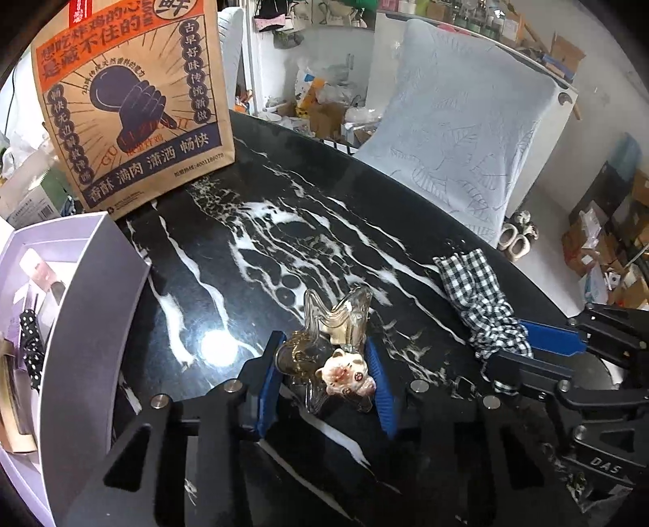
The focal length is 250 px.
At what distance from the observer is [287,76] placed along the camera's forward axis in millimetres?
1501

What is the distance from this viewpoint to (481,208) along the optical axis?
0.533 metres

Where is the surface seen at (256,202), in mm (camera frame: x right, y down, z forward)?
(-52, -56, 184)

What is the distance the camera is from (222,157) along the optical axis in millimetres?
200

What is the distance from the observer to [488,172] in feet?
1.611

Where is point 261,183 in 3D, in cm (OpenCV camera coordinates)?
(-5.2, -7.8, 19.7)

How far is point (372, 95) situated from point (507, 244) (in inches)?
47.60

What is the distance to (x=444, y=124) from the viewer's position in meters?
0.496

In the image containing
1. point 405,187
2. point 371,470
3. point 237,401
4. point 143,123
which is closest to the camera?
point 237,401

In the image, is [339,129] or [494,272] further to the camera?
[339,129]

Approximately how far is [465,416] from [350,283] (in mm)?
101

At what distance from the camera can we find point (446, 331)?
133 millimetres

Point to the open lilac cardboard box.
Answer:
(81, 324)

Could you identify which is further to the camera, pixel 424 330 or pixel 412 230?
pixel 412 230

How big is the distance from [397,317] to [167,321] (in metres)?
0.139

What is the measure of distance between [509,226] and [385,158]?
1.016m

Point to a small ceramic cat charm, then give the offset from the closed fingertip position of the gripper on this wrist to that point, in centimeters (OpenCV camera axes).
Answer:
(337, 357), offset (0.6, -0.2, -3.7)

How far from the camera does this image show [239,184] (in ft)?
0.643

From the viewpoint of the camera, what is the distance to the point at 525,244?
1.091 m
